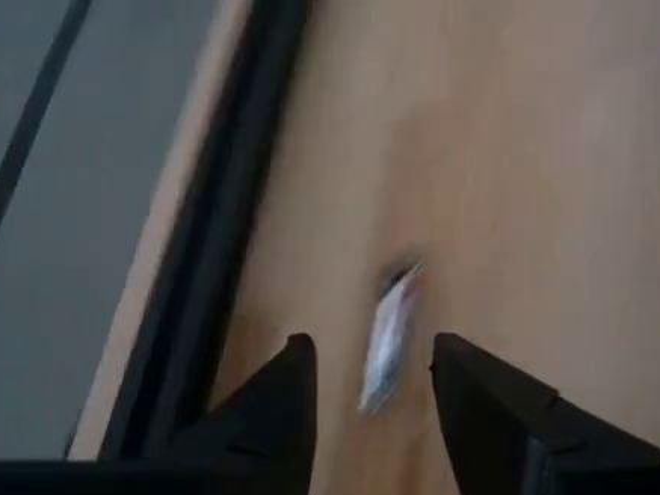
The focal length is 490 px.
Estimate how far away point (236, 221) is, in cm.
15.2
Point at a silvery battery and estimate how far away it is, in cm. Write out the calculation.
Pixel: (400, 298)
Endpoints: (372, 412), (405, 268)
Span in pixels = √((405 − 372)² + (412 − 268)²) = 148 px
Physical span ≈ 4.5 cm
Distance = focal length × physical span ÷ span in pixels = 490 × 4.5 ÷ 148 = 14.9 cm
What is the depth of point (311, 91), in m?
0.178
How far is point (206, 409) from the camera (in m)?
0.151
